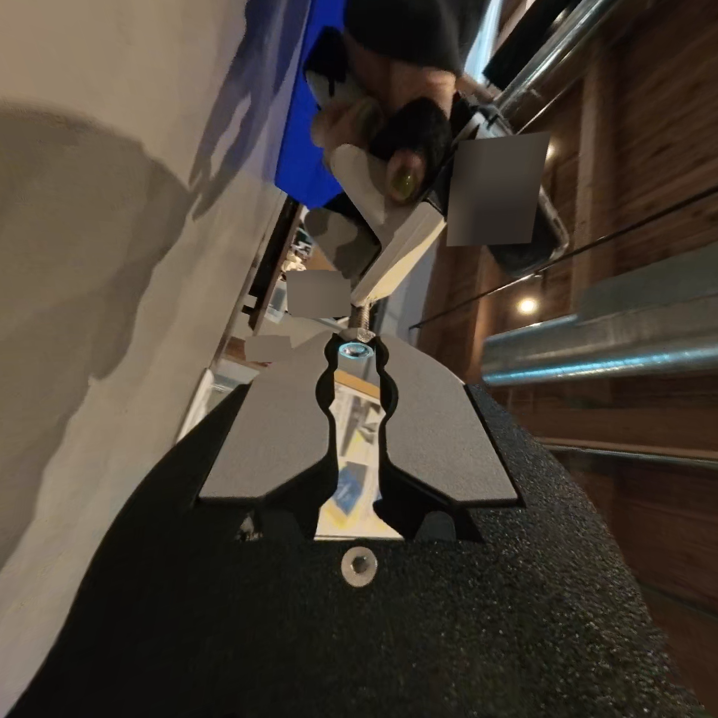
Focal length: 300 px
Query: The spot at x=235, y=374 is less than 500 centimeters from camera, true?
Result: yes
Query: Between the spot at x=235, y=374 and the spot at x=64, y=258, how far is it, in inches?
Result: Estimated: 155.7 inches.
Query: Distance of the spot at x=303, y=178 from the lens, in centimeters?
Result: I'd say 38.8 centimeters.
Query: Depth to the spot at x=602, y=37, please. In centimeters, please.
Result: Its depth is about 346.8 centimeters.
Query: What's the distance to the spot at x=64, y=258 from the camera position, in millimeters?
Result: The camera is 76 millimeters from the spot at x=64, y=258.
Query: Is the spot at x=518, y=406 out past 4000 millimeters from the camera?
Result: no
